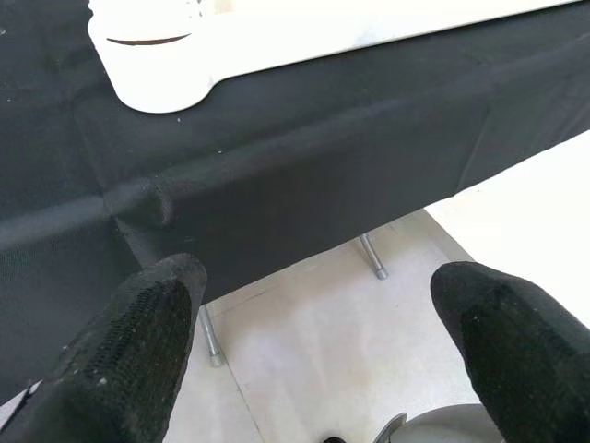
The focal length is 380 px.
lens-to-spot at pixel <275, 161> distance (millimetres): 218
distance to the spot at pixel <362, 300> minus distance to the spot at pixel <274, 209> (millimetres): 668
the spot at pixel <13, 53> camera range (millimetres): 254
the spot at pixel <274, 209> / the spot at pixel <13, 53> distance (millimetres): 210
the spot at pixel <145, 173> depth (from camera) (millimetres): 197
